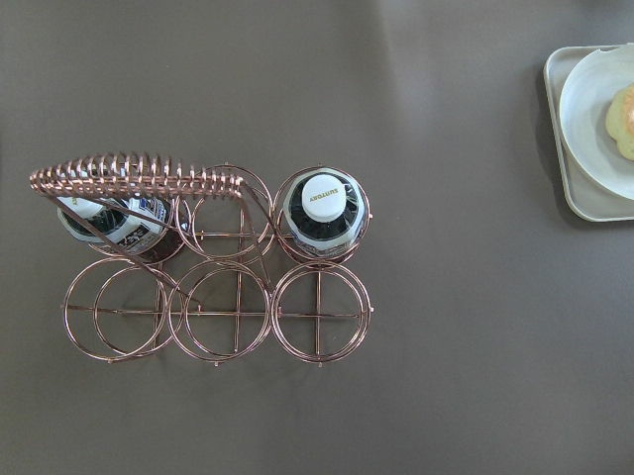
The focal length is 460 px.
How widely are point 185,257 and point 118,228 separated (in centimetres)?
17.2

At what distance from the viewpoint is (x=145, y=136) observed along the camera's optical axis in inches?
21.17

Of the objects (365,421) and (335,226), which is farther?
(365,421)

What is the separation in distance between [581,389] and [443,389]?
0.491 feet

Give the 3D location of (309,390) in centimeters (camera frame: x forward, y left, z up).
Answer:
(48.8, 0.8, -15.9)

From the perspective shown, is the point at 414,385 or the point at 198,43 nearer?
the point at 414,385

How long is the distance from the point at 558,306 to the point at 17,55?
697 millimetres

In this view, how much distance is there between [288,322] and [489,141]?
0.317m

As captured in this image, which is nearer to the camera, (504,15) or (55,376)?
(55,376)

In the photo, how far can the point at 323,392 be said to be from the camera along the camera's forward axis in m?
0.488

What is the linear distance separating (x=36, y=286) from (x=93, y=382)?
124 millimetres

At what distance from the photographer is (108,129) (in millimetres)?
538

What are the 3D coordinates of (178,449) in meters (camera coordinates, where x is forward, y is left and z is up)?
(0.474, 0.143, -0.216)

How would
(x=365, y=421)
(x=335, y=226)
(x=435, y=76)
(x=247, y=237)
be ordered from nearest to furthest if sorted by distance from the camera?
(x=335, y=226) < (x=365, y=421) < (x=247, y=237) < (x=435, y=76)

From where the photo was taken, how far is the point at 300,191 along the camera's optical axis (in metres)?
0.341

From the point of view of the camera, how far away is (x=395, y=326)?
0.504 meters

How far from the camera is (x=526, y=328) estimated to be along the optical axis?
50.6 centimetres

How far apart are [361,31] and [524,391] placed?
0.460 meters

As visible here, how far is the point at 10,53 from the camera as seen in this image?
0.553 m

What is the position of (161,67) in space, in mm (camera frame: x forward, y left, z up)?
(554, 187, 208)

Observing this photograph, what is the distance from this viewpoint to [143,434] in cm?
47.6

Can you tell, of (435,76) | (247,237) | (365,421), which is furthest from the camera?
(435,76)

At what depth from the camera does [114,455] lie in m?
0.471
